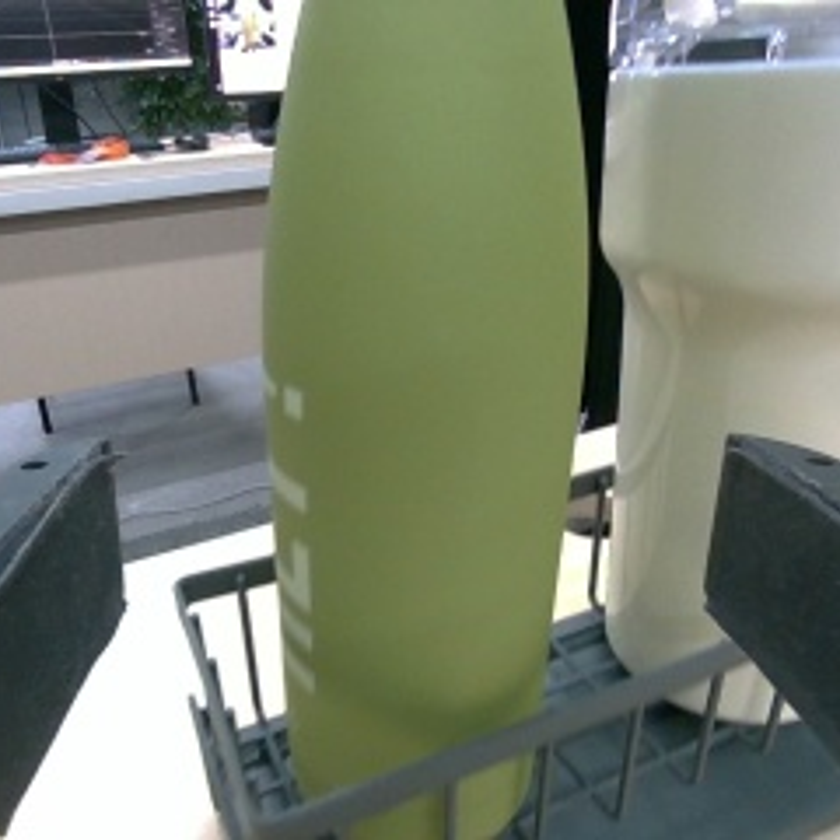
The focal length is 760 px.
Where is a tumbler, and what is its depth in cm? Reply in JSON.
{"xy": [803, 316], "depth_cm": 17.6}
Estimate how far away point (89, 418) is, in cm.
217.2
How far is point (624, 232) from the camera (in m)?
0.20
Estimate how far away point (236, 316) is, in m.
1.56
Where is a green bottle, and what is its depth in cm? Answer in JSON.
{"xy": [421, 404], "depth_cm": 13.8}
